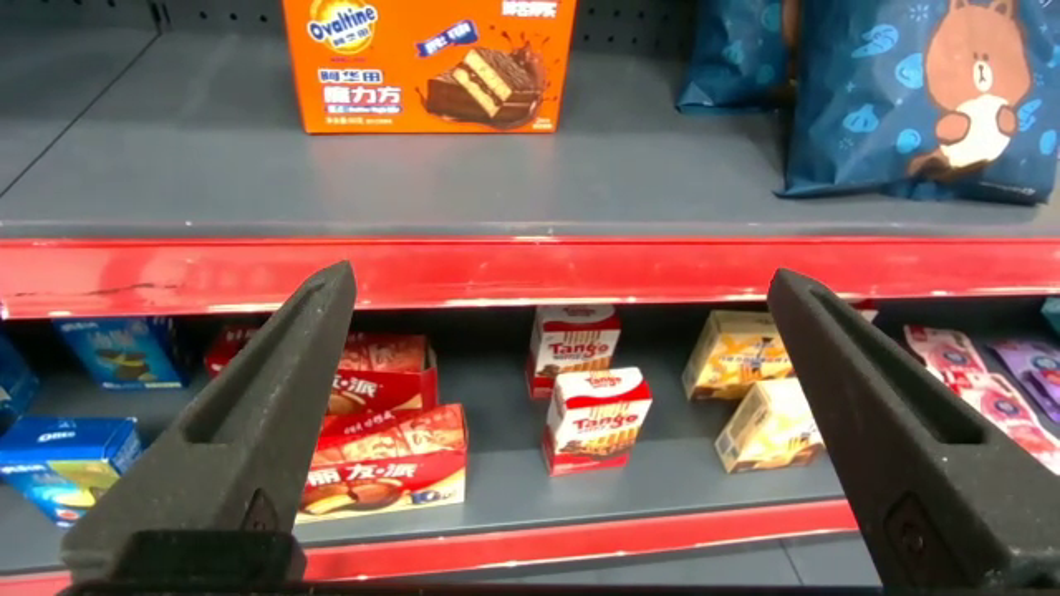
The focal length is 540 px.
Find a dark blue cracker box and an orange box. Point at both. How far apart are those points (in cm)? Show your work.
Dark blue cracker box: at (126, 348), depth: about 58.9 cm
Orange box: at (409, 67), depth: about 32.2 cm
Gap in the image plane: about 41.8 cm
Depth gap = 58.9 - 32.2 = 26.7 cm
Total distance = sqrt(gap in the image plane^2 + depth gap^2) = sqrt(41.8^2 + 26.7^2) = 49.6 cm
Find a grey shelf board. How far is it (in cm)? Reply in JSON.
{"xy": [189, 159], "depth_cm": 30.7}
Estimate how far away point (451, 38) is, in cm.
31.5
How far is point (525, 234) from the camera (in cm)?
28.8
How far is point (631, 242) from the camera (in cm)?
29.9
